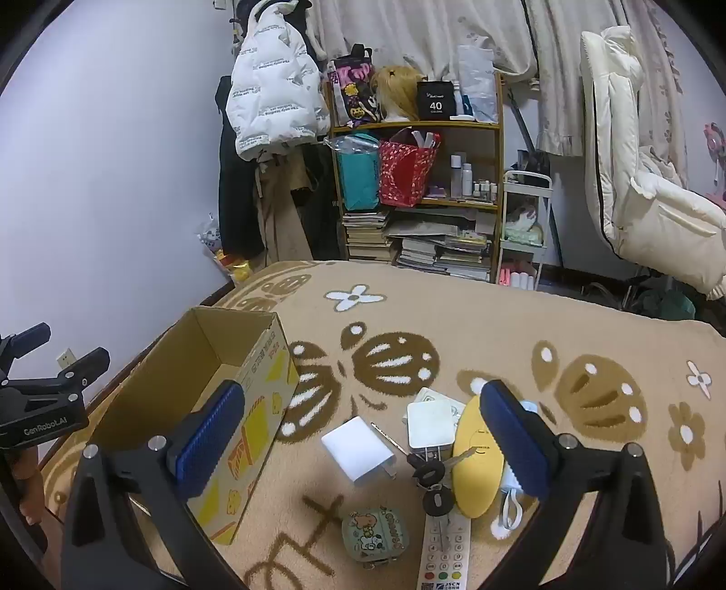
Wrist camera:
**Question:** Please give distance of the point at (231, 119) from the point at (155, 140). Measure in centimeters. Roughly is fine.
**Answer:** 46

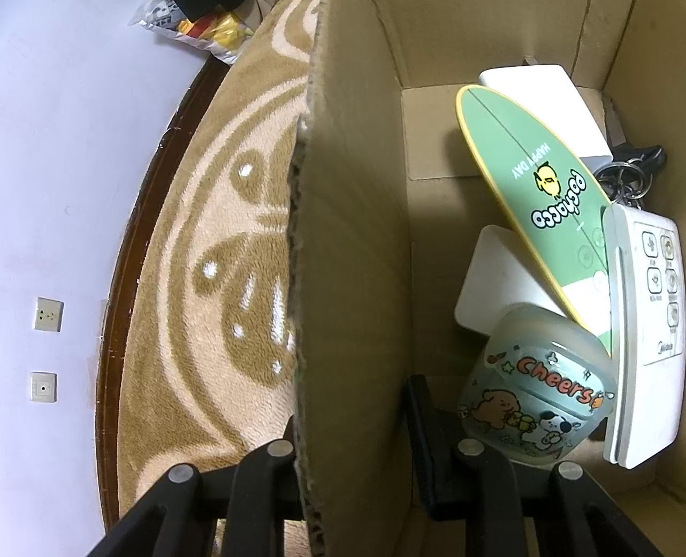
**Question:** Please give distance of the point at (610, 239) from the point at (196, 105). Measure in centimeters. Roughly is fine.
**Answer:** 122

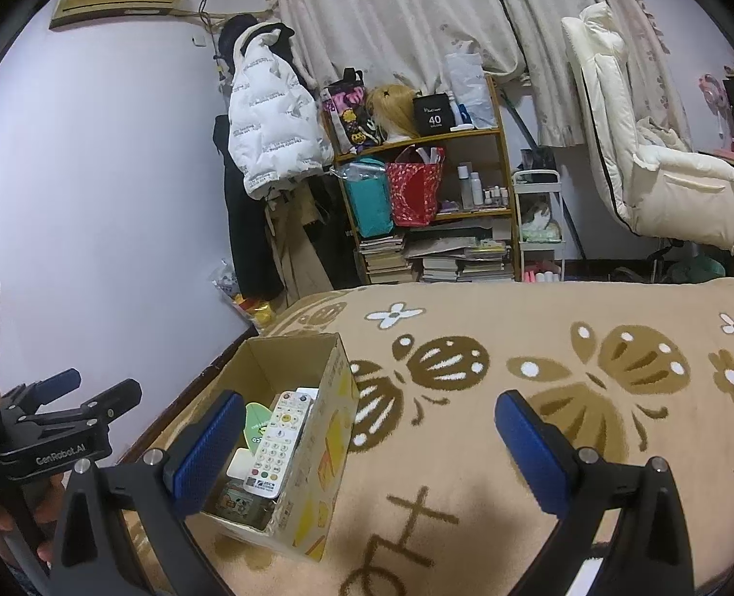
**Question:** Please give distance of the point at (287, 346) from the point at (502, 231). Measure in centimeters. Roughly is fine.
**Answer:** 109

